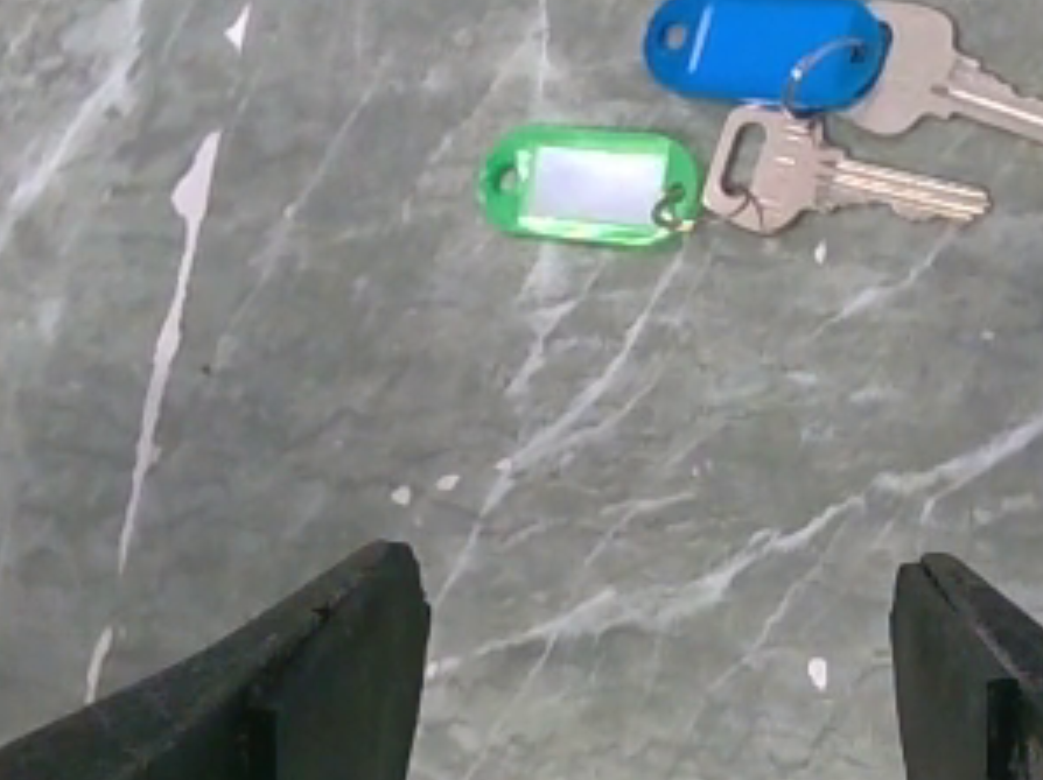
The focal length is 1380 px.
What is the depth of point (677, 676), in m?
0.251
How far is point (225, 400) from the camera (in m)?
0.298
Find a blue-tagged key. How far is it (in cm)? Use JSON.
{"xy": [803, 50], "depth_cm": 25.3}
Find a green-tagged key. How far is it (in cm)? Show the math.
Location: (554, 183)
Endpoints: (585, 244), (594, 132)
Size in the image = √((594 - 585)² + (244 - 132)²) = 112 px
True size ≈ 2.2 cm
Depth = focal length · true size / size in the image = 1380 · 2.2 / 112 = 27.1 cm
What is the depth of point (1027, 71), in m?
0.242
